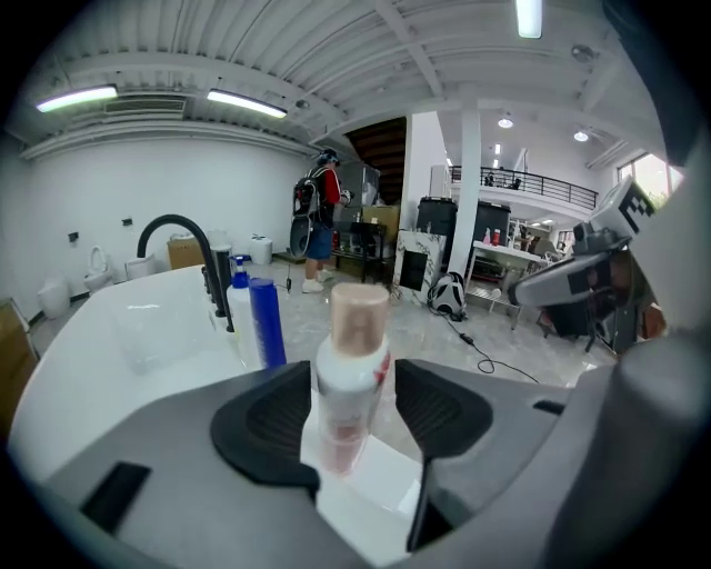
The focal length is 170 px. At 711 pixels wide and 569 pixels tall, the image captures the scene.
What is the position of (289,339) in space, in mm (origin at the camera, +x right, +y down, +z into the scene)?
(-499, 426, 1159)

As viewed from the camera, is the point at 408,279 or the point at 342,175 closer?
the point at 408,279

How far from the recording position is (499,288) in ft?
5.976

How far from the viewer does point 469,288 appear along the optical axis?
1.869m

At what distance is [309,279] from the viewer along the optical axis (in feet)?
6.883

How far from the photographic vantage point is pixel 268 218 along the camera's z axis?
342.0cm

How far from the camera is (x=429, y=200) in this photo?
2.205 m

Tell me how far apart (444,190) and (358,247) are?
241.5 cm

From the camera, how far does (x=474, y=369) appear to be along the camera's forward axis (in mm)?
947

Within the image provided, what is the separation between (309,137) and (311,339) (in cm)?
429.9

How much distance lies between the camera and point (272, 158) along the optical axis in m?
3.014

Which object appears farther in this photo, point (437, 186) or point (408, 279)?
point (437, 186)

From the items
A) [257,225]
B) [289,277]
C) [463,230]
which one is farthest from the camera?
[257,225]

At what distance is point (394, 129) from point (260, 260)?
372.0cm

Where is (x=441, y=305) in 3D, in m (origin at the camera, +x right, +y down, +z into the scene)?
(0.935, 0.252, 1.724)

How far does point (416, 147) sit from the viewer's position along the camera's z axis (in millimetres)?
2167

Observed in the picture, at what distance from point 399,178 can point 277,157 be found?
2.899 meters
